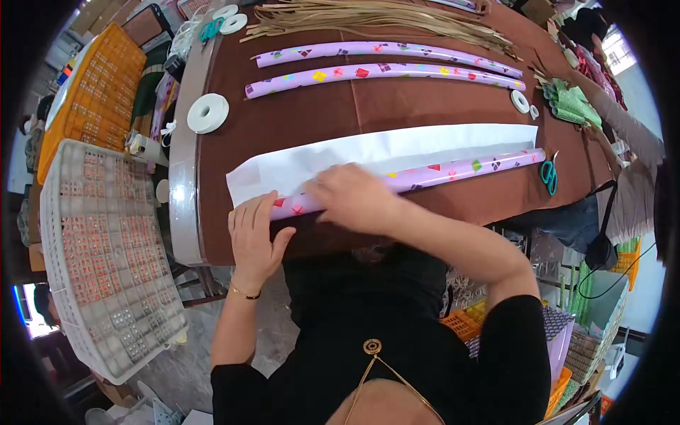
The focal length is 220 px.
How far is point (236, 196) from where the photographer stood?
333 mm

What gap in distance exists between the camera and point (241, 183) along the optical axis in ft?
1.082

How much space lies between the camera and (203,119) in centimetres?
32.1

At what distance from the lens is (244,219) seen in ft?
0.941

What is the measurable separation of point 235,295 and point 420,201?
1.108 ft

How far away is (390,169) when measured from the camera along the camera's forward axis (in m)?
0.337

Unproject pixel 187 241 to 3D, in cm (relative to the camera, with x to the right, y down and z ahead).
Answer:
(-28.8, 5.7, 33.3)

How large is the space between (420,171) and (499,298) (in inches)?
9.09

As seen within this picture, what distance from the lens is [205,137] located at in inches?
13.51

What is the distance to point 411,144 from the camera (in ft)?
1.143

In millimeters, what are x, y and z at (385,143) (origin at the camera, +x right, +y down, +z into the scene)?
(77, -116, 348)

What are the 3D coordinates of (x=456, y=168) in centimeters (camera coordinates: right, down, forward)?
(20.0, -7.4, 32.8)

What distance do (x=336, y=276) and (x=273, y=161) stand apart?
0.262 metres

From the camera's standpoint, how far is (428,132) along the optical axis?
13.72 inches

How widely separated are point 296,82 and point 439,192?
1.039 feet

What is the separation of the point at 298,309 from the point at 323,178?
1.094 feet

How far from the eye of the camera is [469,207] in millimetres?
354
